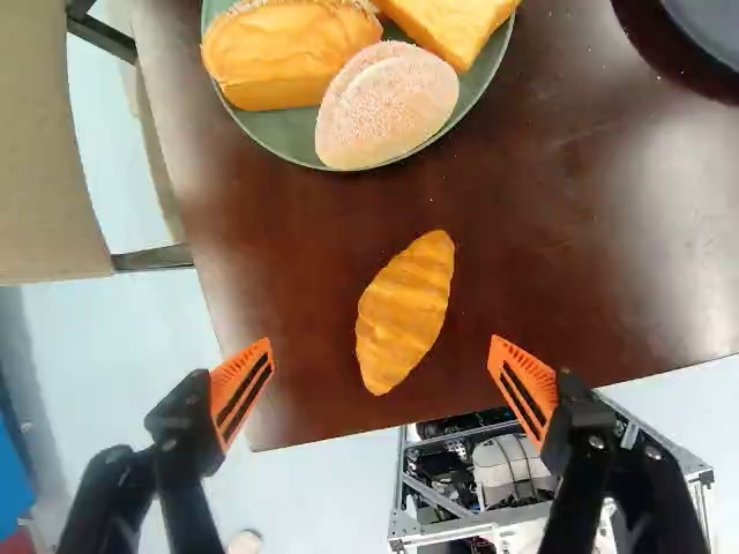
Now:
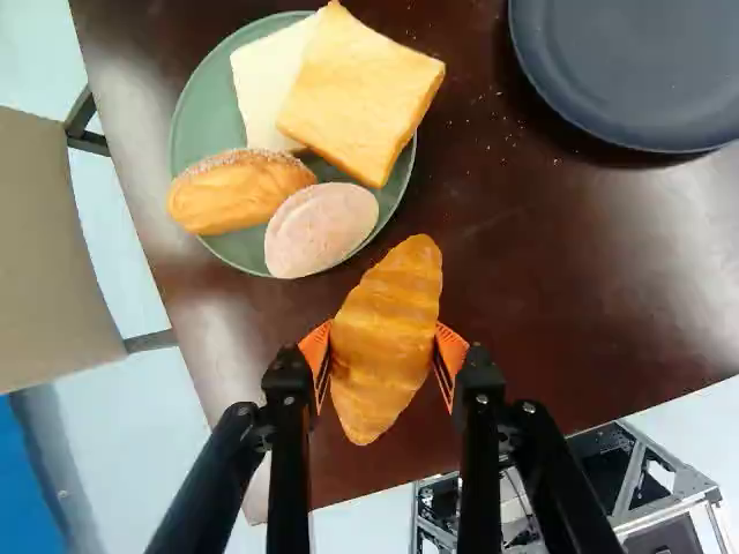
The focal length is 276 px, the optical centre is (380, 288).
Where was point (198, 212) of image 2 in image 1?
[240, 62]
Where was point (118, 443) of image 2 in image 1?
[90, 380]
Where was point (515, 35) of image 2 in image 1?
out of view
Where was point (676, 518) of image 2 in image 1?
hidden
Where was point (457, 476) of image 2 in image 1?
[444, 440]
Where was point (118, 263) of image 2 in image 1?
[103, 189]
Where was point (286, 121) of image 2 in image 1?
out of view
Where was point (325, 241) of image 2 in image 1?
[398, 116]
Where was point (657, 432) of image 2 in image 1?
hidden
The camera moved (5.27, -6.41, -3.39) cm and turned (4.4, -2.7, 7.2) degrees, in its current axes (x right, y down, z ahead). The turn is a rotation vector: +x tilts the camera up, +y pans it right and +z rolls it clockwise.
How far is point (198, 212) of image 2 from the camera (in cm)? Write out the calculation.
Same point in image 1: (240, 62)
Lens distortion: small
Without the rotation = (240, 62) rotated by (-4.4, 2.7, -7.2) degrees = (239, 117)
Parallax in y = 117 − 212 = -95 px
Pixels from centre = 117 − 288 = -171 px
Depth = (focal length × move down − pixels from centre × move ahead) / parallax = (276 × (-6.41) − (-171) × (-3.39)) / (-95) = (-1769.16 − 579.69) / (-95) = -2348.85 / (-95) = 24.7 cm
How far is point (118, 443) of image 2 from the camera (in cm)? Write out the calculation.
Same point in image 1: (90, 380)
Lens distortion: too large to triangulate
Depth ≈ 124.2 cm
